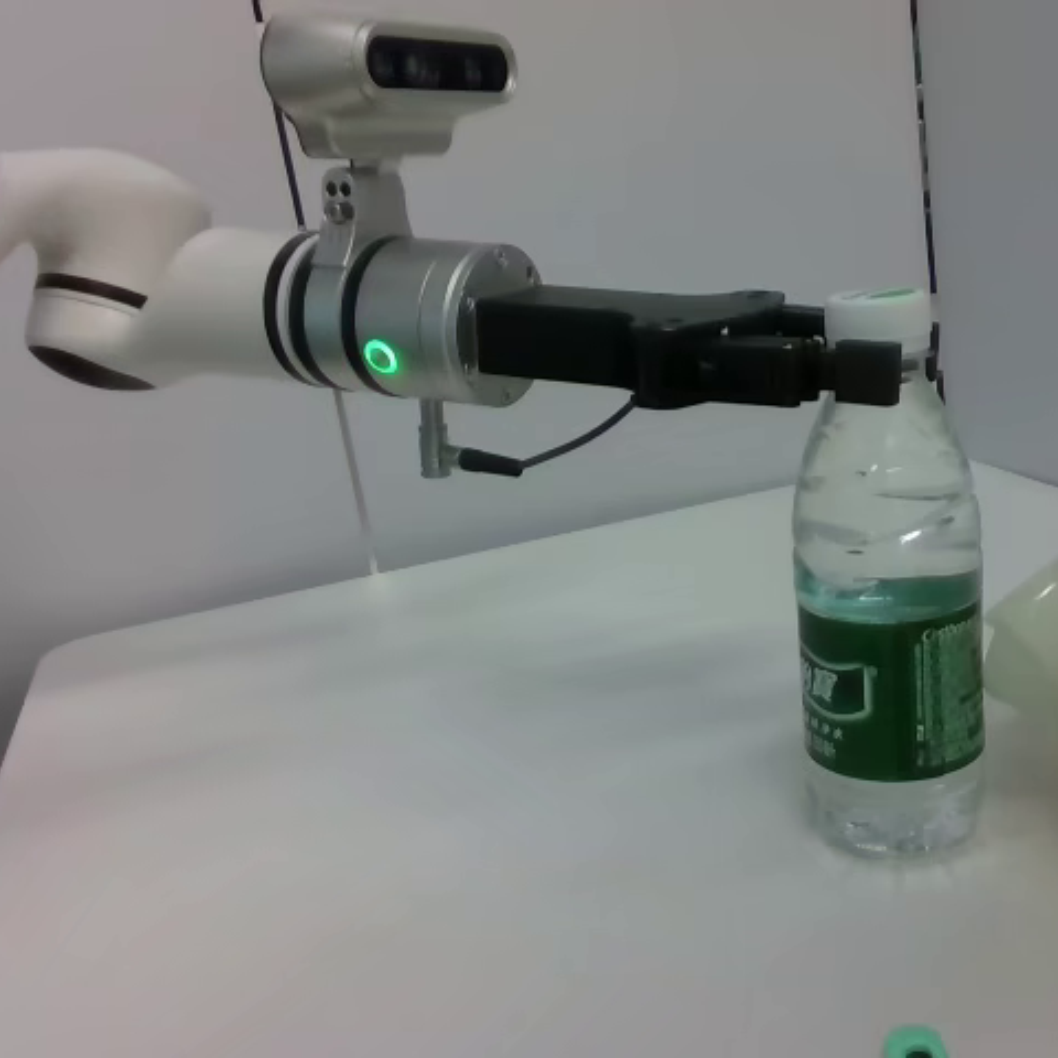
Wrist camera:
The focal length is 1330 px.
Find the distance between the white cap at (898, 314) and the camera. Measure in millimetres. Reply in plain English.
The distance from the camera to the white cap at (898, 314) is 393 millimetres.
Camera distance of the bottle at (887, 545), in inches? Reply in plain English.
The camera sees the bottle at (887, 545) at a depth of 16.0 inches.
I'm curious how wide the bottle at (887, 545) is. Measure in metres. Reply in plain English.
A grasp on the bottle at (887, 545) requires a jaw opening of about 0.059 metres.
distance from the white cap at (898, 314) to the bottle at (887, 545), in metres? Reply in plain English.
The straight-line distance between the white cap at (898, 314) and the bottle at (887, 545) is 0.070 metres.
